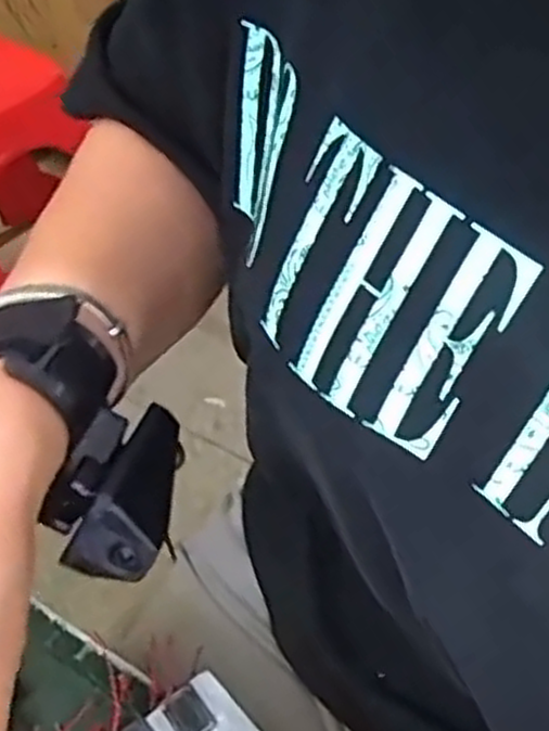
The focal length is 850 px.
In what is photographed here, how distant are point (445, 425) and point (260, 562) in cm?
28.9

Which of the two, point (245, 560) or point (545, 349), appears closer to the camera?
point (545, 349)

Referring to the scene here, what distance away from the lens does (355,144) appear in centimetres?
20.3

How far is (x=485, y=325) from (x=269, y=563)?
0.30 metres

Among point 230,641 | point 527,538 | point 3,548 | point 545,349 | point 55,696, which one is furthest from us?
point 230,641

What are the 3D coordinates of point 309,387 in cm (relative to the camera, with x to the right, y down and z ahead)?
(1.0, 0.6, 22.6)

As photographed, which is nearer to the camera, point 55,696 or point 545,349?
point 545,349

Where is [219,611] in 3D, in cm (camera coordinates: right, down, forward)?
(-3.0, 13.4, 47.4)

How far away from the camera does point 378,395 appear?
21.6cm

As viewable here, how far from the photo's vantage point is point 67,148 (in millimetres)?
1258

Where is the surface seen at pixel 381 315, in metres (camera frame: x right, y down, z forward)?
(0.026, -0.013, 0.208)

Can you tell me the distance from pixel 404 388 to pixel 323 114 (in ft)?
0.23

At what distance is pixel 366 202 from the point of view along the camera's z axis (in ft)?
0.67

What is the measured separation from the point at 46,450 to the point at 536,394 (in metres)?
0.15

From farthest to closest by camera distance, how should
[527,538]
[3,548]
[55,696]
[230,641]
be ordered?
[230,641] > [55,696] > [3,548] > [527,538]

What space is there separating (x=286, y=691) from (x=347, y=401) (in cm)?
29.1

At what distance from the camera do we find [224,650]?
46.9 cm

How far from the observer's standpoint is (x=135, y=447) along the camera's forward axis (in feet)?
1.03

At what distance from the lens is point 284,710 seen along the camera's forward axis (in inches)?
17.97

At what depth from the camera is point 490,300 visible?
0.19 meters

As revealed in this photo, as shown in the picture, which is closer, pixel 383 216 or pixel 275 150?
pixel 383 216

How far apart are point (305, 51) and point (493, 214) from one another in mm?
70

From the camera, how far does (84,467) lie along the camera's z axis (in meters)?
0.29
